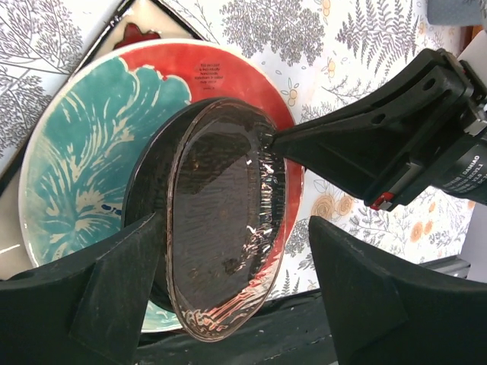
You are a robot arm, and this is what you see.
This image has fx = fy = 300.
To be in line with the red-and-teal plate @ x=228, y=65, the fingertips should slide 0.2 inches to the left.
In the left-right direction, the dark brown plate @ x=221, y=220 is displaced from the claw by 0.4 inches to the left.
Along where the gripper points, the separation between its tips and the red-and-teal plate @ x=228, y=65 is 4.8 inches.
